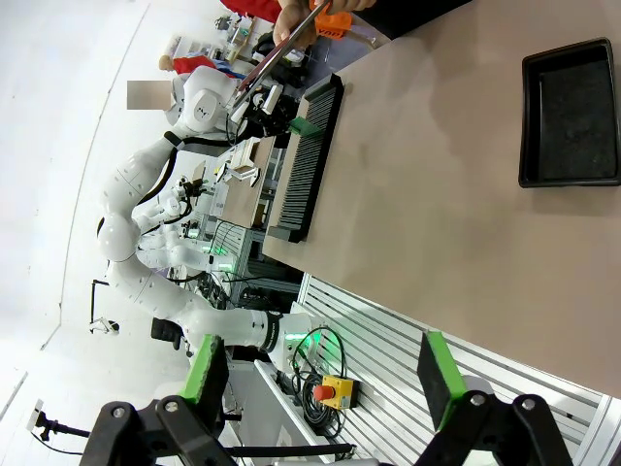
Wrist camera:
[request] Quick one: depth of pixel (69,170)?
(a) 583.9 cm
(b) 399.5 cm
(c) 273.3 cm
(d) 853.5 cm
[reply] b
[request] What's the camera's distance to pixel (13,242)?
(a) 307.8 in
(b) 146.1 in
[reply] b
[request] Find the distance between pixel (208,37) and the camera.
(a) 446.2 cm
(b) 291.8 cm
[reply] a
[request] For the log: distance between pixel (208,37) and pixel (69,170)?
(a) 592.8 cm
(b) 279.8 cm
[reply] b
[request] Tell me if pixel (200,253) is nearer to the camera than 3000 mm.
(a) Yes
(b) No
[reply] a
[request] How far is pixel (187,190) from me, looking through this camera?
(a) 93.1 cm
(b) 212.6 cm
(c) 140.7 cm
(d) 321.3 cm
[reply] b
